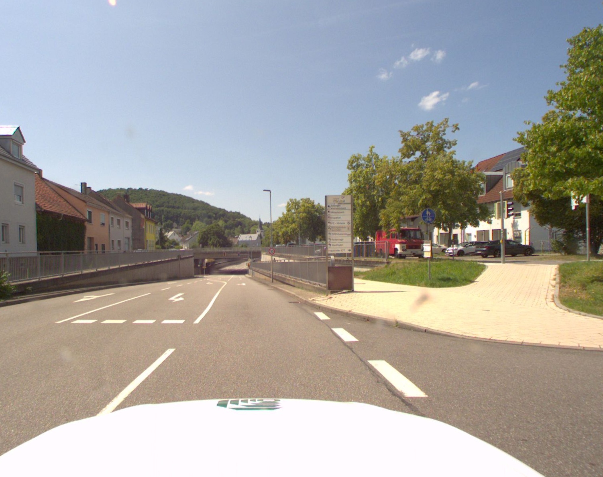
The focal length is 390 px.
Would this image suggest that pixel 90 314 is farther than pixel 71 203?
No

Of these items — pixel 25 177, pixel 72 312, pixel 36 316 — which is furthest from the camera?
pixel 25 177

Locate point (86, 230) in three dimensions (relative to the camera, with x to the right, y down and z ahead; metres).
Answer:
(-23.11, -0.81, 38.57)

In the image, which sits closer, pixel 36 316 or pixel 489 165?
pixel 36 316

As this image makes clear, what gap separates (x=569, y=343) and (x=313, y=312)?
6.15m

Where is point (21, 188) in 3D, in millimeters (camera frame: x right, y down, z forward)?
(-20298, -3560, 25485)

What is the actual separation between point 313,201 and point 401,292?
1439 inches

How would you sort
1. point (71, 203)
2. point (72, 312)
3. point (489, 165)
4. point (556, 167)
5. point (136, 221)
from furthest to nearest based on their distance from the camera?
point (136, 221)
point (489, 165)
point (71, 203)
point (556, 167)
point (72, 312)

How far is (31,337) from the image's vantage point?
22.5 feet

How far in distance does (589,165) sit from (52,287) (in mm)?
21174

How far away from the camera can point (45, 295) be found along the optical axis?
15093mm

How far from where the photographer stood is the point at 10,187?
23.9m

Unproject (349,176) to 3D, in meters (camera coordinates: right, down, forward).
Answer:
(3.85, -5.35, 35.61)

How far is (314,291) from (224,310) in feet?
22.3

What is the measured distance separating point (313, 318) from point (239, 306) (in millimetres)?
3759

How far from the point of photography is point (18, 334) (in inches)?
288

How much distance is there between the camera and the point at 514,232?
4236 cm

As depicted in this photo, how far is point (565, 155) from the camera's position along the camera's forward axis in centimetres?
1184

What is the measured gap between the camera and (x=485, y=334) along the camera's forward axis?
25.6 feet

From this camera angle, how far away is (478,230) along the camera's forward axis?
48059 millimetres

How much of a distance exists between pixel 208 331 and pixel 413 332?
422 cm

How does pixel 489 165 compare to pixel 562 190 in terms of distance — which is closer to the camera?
pixel 562 190

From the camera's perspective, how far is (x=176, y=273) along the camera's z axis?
55.7m
